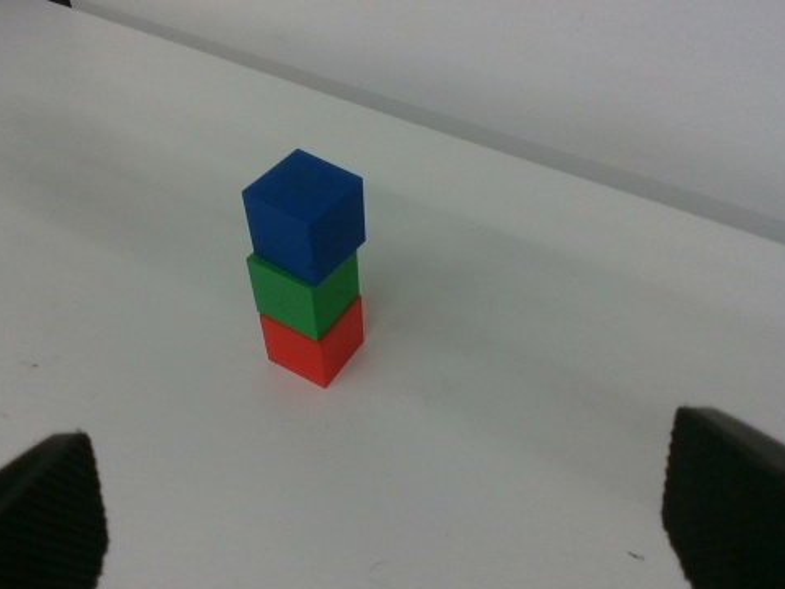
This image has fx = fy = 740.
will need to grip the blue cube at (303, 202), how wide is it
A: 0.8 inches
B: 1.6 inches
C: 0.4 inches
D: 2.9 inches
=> D: 2.9 inches
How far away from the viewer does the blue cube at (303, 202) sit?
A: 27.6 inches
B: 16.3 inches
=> B: 16.3 inches
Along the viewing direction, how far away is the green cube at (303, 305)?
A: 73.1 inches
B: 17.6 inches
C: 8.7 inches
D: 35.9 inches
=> B: 17.6 inches
